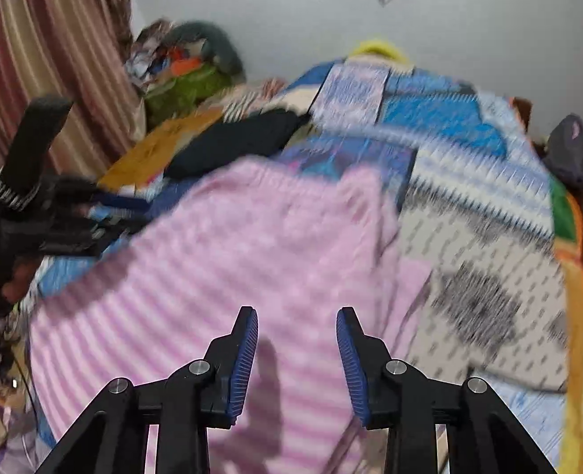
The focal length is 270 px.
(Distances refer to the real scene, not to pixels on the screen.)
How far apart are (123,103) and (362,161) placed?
5.882ft

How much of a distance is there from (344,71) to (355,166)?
48.8cm

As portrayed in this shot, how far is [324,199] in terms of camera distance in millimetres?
217

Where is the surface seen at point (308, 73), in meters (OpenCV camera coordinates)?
(0.052, -0.528, 0.773)

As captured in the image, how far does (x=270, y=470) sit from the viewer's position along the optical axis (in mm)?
92

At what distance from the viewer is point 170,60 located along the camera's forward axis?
1.373 m

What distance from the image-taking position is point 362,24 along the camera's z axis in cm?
111.3

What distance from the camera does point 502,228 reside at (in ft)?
0.868

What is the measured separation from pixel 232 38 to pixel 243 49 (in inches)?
4.58

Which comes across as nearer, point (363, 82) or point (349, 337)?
point (349, 337)

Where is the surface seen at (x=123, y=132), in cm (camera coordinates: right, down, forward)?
(-109.7, -69.4, 146.8)

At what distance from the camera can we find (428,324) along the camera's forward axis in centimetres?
19.3

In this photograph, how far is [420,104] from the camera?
0.490 m

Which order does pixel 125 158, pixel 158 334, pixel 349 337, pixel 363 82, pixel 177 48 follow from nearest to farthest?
pixel 349 337, pixel 158 334, pixel 363 82, pixel 125 158, pixel 177 48

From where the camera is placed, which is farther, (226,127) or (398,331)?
(226,127)

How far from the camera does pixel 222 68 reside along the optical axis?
1.527 m

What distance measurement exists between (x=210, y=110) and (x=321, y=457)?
1.152 meters

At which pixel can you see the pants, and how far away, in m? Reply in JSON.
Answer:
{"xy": [223, 257], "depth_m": 0.187}

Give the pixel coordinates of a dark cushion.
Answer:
[569,154]
